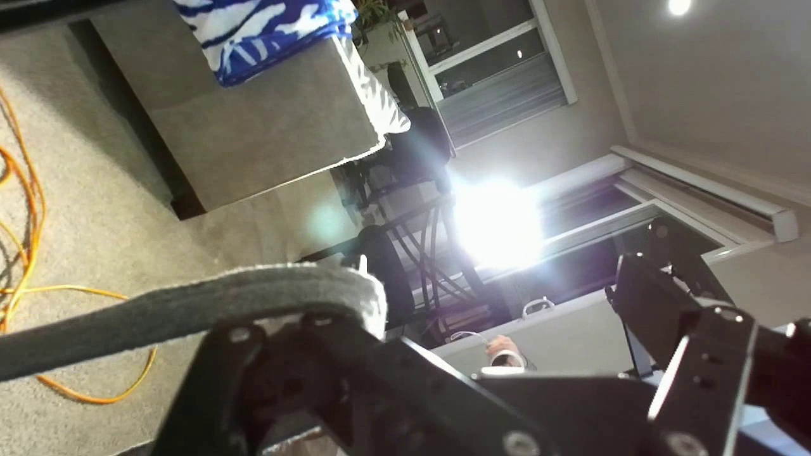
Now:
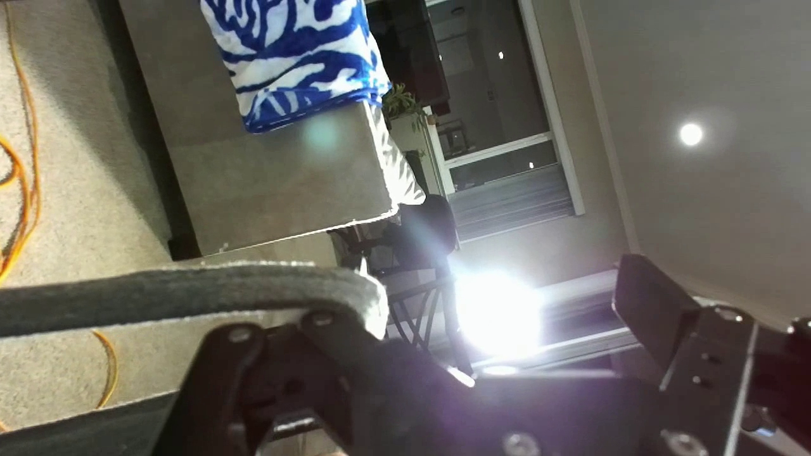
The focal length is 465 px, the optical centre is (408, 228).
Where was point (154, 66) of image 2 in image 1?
[112, 27]
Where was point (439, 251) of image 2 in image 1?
[436, 162]
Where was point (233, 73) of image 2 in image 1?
[194, 28]
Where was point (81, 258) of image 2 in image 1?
[95, 236]
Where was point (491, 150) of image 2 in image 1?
[476, 47]
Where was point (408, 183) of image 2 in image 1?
[391, 112]
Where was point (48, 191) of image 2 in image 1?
[45, 178]
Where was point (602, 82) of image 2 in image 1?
out of view
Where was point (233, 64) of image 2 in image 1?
[191, 17]
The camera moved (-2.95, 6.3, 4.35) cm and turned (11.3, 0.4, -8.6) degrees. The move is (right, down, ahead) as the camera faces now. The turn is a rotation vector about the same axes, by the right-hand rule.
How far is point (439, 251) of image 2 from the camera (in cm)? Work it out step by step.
Match in image 1: (436, 162)
Lens distortion: small
Without the rotation = (436, 162) rotated by (-11.3, -0.4, 8.6) degrees = (435, 258)
Disparity in y = 258 - 251 = 7 px, too small to triangulate
Depth ≈ 327.0 cm
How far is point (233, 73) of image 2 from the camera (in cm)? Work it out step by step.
Match in image 1: (194, 28)
Lens distortion: small
Without the rotation = (194, 28) rotated by (-11.3, -0.4, 8.6) degrees = (228, 101)
Disparity in y = 101 - 73 = 28 px
Pixels from centre = 101 - 228 = -127 px
Depth = (focal length × move down - pixels from centre × move ahead) / disparity = (465 × 6.3 - (-127) × 4.35) / 28 = (2929.5 - (-552.45)) / 28 = 3481.95 / 28 = 124.4 cm
